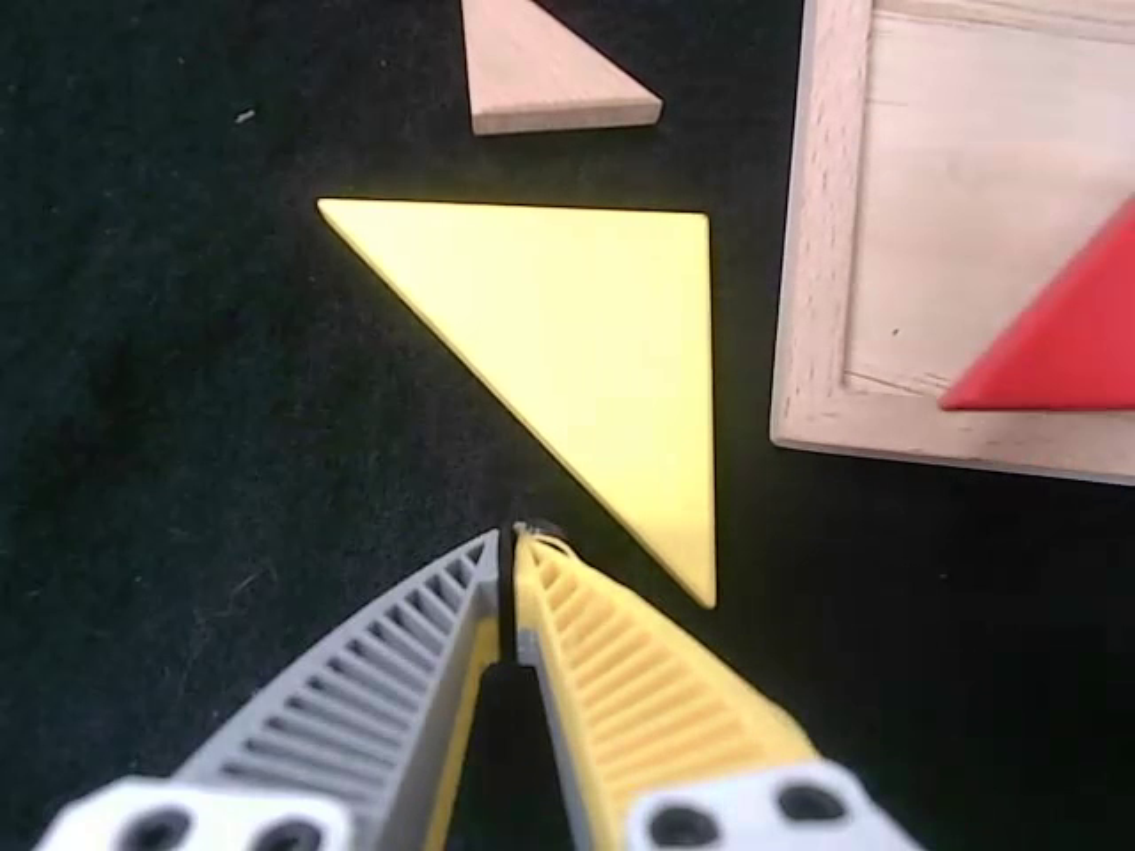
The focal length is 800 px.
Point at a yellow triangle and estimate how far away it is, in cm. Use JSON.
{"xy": [568, 337], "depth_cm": 14.2}
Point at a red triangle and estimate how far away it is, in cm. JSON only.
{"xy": [1064, 337], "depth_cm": 13.5}
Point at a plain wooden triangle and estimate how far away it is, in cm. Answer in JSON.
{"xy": [541, 80], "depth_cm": 14.7}
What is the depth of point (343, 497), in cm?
13.8
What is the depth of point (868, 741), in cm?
13.5
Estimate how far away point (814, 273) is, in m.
0.142
